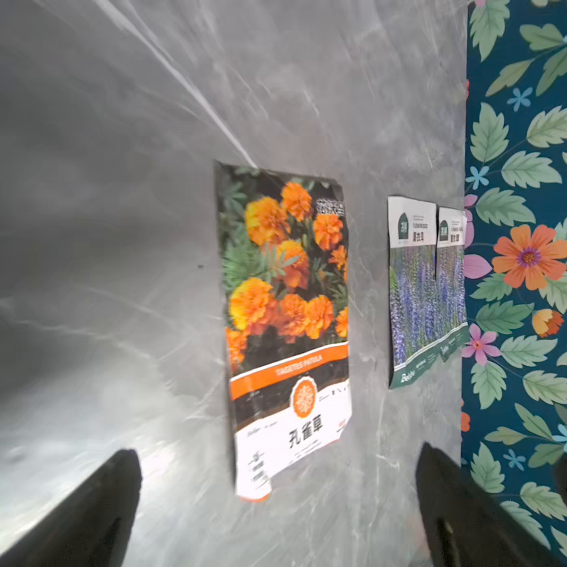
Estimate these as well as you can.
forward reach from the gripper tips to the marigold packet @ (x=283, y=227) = 0.13 m
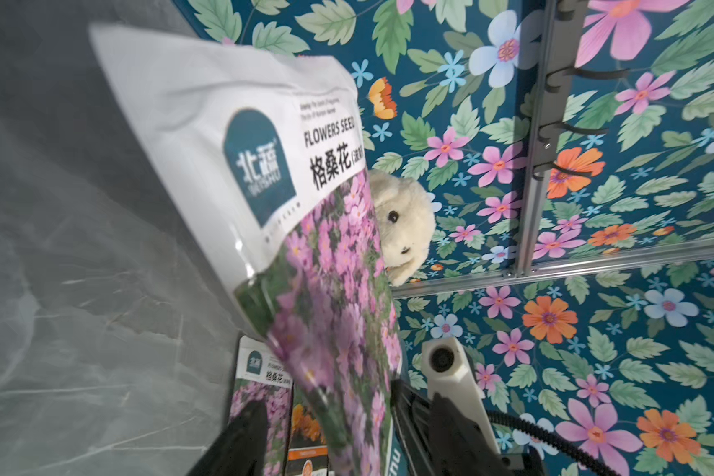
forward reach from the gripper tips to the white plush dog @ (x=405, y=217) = 0.27 m
